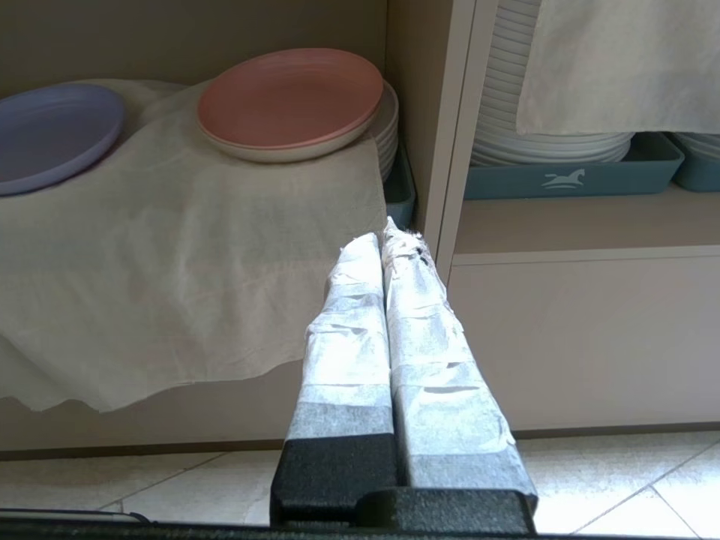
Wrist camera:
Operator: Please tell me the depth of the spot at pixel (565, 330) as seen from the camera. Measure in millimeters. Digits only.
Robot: 550
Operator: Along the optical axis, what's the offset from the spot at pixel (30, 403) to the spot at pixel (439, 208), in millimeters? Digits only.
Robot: -127
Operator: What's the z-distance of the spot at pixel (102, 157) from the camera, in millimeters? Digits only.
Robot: 473
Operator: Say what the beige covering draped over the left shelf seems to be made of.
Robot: Woven fabric
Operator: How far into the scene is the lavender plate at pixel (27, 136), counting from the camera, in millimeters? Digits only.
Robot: 509
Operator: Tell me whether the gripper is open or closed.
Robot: The gripper is closed.
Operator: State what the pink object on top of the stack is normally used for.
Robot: It is a plate, normally used for serving or eating food.
